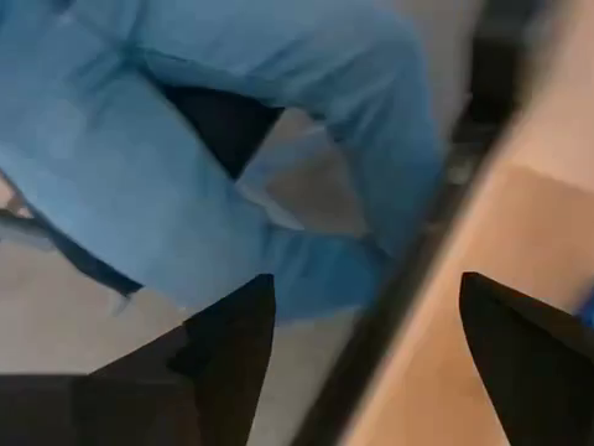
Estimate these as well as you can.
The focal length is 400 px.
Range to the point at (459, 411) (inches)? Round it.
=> 6
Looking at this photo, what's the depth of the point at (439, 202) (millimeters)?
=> 180
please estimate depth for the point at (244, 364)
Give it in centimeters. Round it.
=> 8
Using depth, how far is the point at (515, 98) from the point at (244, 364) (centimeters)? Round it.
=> 16
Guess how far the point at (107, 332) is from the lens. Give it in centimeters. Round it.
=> 95
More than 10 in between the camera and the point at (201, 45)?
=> yes
